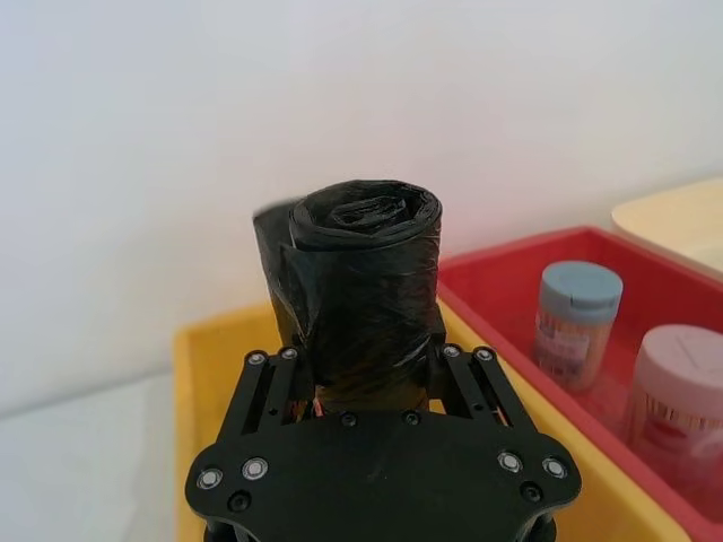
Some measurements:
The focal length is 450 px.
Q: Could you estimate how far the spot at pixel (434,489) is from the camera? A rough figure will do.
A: 9 cm from the camera.
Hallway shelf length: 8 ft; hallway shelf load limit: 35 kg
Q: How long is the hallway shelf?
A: 8 ft
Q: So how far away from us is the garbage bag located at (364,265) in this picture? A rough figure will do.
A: That's 12 cm.
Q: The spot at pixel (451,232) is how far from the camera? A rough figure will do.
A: That's 43 cm.
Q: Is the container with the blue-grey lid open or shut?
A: Shut
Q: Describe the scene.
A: A black gripper holds a roll of thin black plastic over a yellow bin. To the right, a red bin holds two clear containers, one with a blue-grey lid and one with a pink lid. Behind them is a plain, pale wall.
